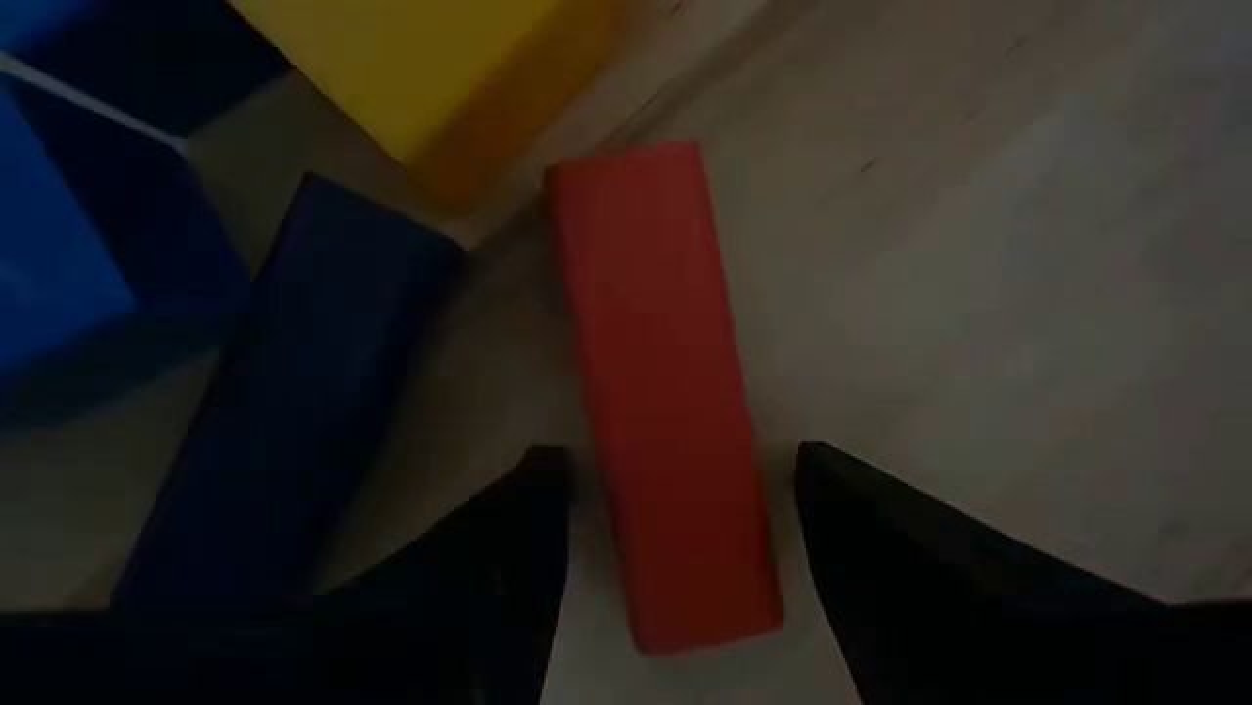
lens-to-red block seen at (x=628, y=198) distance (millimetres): 94
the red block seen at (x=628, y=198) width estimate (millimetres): 24
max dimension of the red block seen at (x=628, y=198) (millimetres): 76
